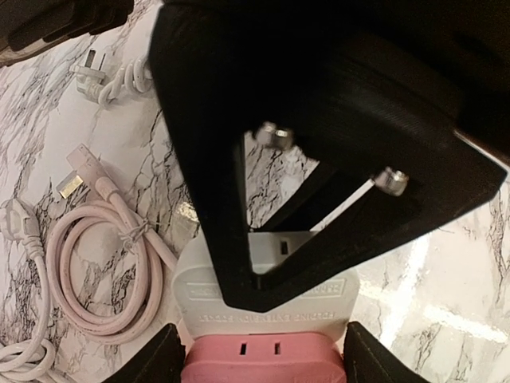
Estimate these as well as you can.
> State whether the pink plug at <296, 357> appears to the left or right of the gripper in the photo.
right
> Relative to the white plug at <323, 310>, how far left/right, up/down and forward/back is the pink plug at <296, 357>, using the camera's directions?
0.4 inches to the left; 0.6 inches down; 0.2 inches back
